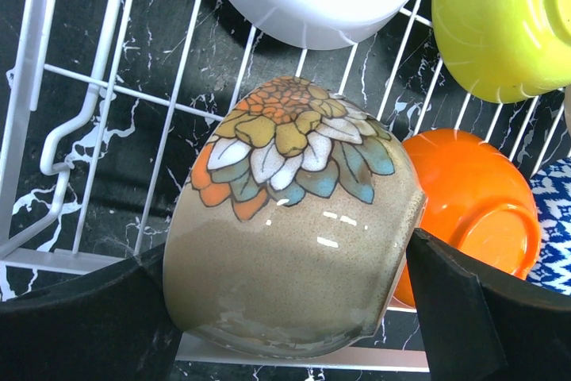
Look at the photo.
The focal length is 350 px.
Q1. What side-to-side motion aligns the claw with the rack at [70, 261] (mm)?
A1. Left: 113 mm

Q2. Should the end effector go left or right so it's aligned with the orange bowl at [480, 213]?
A2. Right

Q3. How far does the hand need to go straight ahead to be even with the orange bowl (mm)?
A3. About 17 mm

